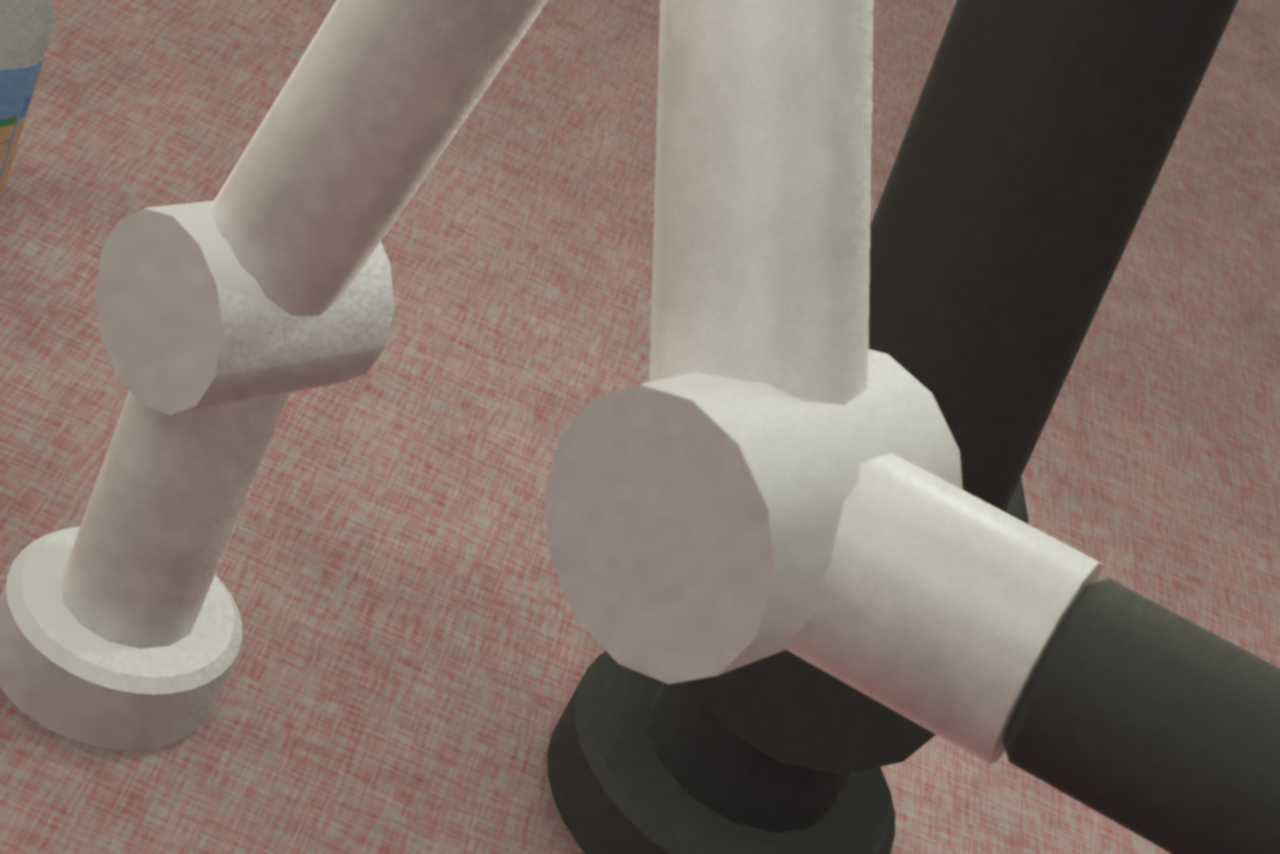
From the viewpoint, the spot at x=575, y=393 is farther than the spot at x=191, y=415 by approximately 0.357m.
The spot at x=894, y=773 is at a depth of 0.912m.
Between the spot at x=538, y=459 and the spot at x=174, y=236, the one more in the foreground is the spot at x=174, y=236.
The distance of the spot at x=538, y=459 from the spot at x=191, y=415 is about 0.316m.
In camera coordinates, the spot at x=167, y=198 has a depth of 1.027m.
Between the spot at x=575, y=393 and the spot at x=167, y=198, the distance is 0.210m.
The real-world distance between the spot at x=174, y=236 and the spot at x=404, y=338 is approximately 0.367m.
